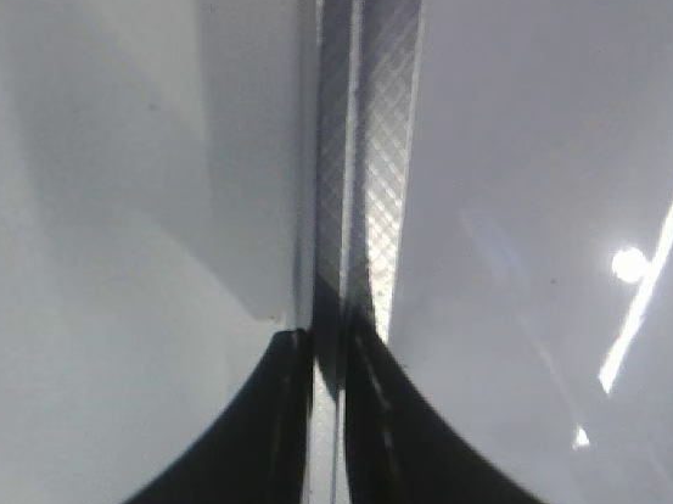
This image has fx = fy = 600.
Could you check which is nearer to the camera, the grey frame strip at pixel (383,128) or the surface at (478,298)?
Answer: The grey frame strip at pixel (383,128)
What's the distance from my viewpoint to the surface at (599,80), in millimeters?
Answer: 106 mm
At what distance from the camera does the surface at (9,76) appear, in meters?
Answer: 0.097 m
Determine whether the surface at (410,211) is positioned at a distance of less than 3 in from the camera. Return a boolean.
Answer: False
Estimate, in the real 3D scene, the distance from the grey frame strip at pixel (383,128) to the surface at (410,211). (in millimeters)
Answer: 19 mm
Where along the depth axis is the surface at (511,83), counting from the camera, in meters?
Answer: 0.105 m
